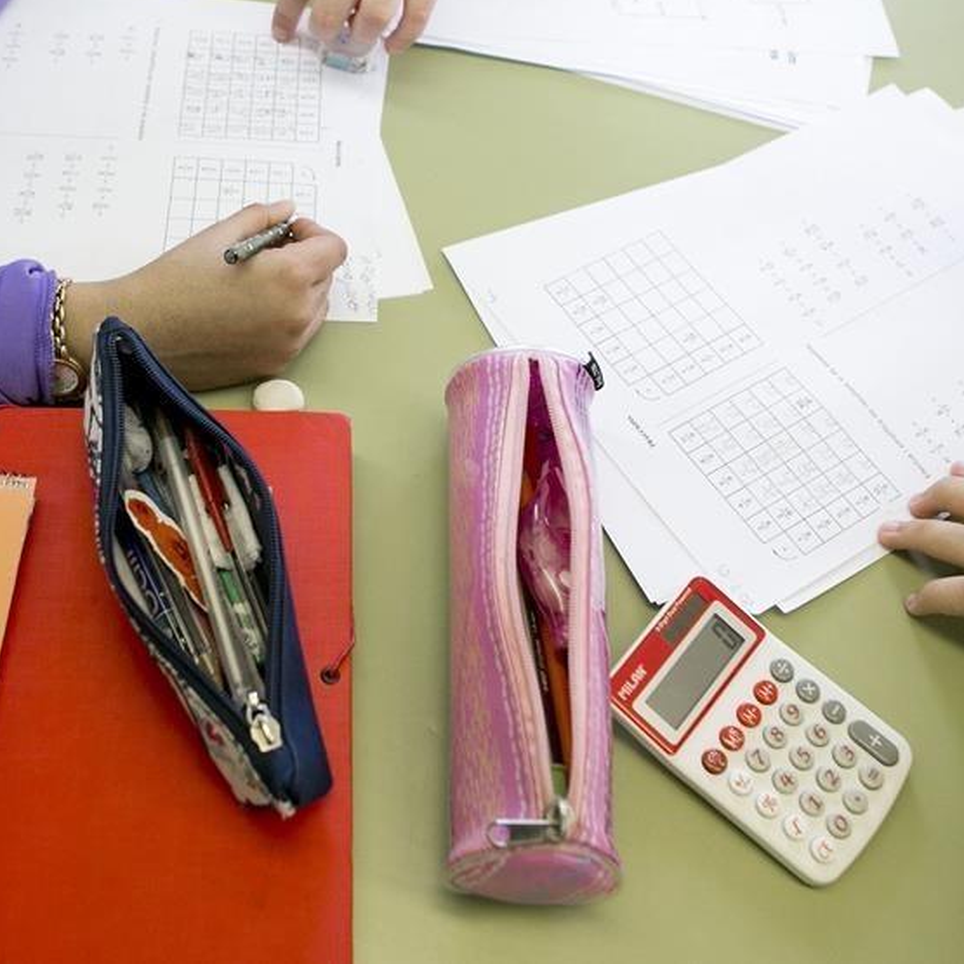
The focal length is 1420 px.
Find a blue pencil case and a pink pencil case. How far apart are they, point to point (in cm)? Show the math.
Blue pencil case: at (198, 574), depth ≈ 51.1 cm
Pink pencil case: at (520, 633), depth ≈ 48.8 cm
Difference in the image plane ≈ 11.4 cm
Depth difference = 51.1 - 48.8 = 2.3 cm
Total distance = sqrt(difference in the image plane^2 + depth difference^2) = sqrt(11.4^2 + 2.3^2) = 11.6 cm
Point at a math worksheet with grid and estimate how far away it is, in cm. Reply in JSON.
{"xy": [113, 145], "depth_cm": 68.1}
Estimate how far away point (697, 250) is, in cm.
67.0
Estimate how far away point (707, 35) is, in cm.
75.0
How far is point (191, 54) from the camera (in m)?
0.721
